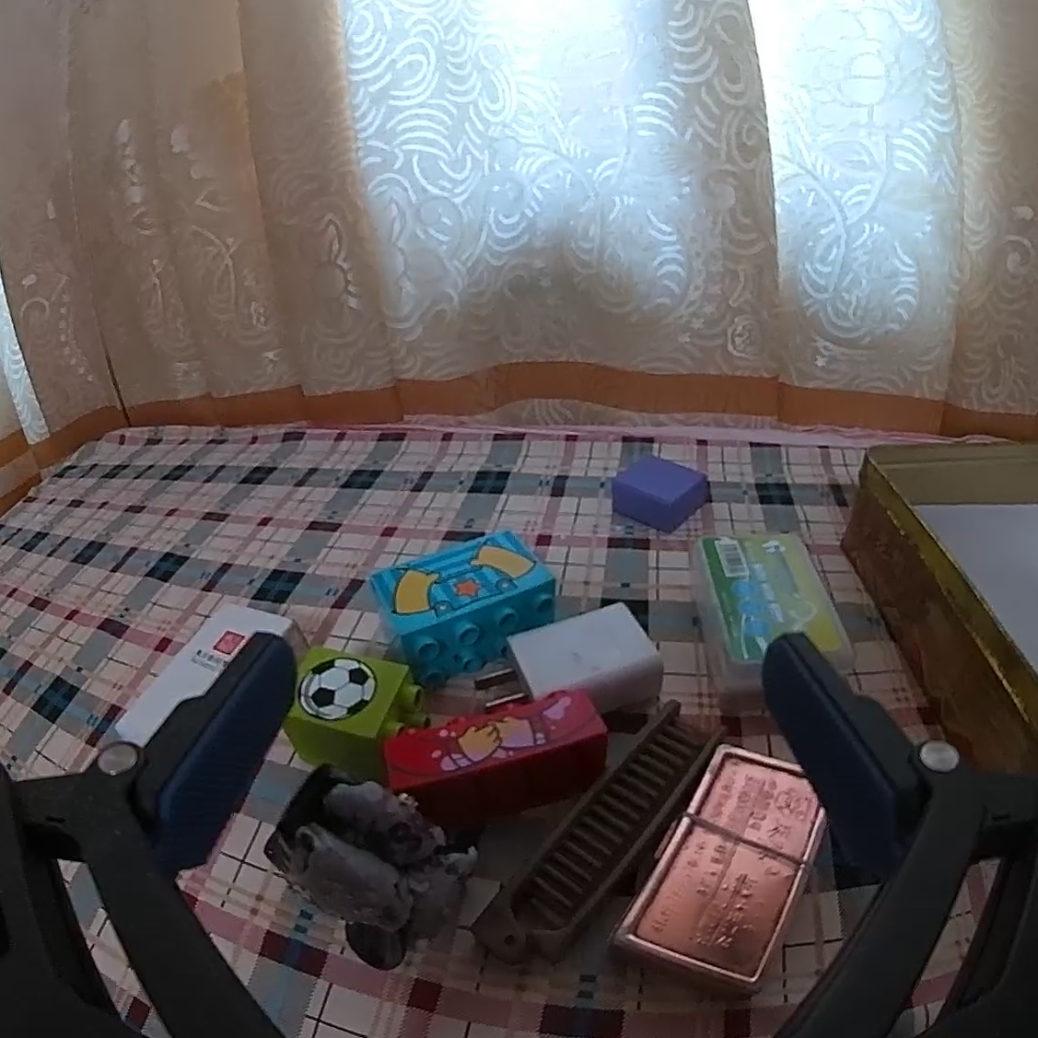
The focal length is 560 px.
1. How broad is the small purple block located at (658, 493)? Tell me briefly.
I'd put it at 0.046 m.
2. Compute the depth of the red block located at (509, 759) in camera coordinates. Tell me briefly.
It's about 0.141 m away.
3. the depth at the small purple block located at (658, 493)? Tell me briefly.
Maybe 0.281 m.
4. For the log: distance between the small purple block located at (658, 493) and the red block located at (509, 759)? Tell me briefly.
Around 0.171 m, point to point.
